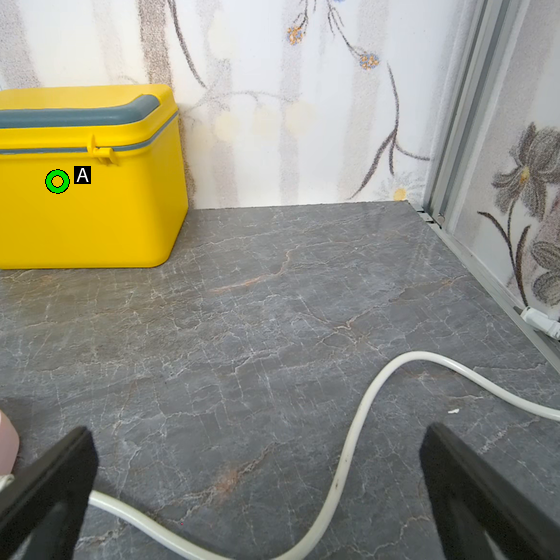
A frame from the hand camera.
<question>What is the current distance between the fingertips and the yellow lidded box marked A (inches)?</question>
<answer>12.1 inches</answer>
